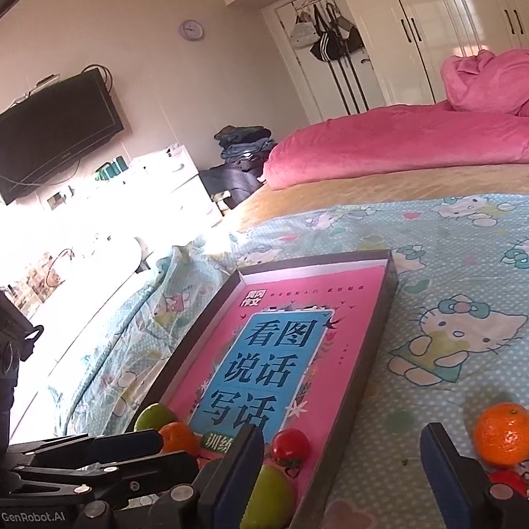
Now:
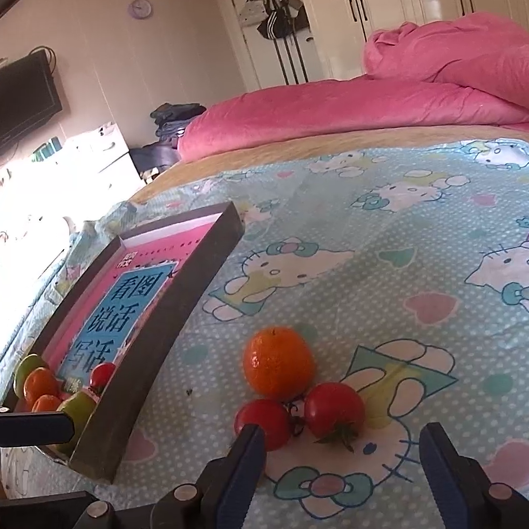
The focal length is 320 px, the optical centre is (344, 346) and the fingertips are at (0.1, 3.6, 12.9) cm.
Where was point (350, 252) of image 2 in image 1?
[523, 317]
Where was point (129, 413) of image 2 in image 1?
[330, 485]
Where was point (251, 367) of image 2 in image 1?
[489, 442]
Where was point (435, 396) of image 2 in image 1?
out of view
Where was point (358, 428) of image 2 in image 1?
out of view
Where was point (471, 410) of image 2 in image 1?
out of view
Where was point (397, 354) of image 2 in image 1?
out of view
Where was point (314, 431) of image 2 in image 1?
out of view
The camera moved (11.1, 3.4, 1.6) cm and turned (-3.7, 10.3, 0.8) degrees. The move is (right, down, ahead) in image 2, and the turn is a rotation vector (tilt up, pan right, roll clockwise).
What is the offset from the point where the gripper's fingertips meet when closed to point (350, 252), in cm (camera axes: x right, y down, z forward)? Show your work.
In image 1: (523, 317)
Lens distortion: too large to triangulate
Depth ≈ 26.4 cm
Right of the camera ≈ 0.5 cm
Down from the camera ≈ -8.0 cm
From the fingertips = (right, down, depth) - fingertips = (0.5, -8.0, 26.4) - (0.1, 3.6, 12.9) = (0.4, -11.6, 13.5) cm
Between the fingers? no
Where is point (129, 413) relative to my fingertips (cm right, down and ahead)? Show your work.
In image 1: (330, 485)
Lens distortion: too large to triangulate
Depth ≈ 19.1 cm
Right of the camera ≈ -15.7 cm
Down from the camera ≈ 4.9 cm
From the fingertips = (right, down, depth) - fingertips = (-15.7, 4.9, 19.1) - (0.1, 3.6, 12.9) = (-15.8, 1.3, 6.2) cm
Between the fingers? no
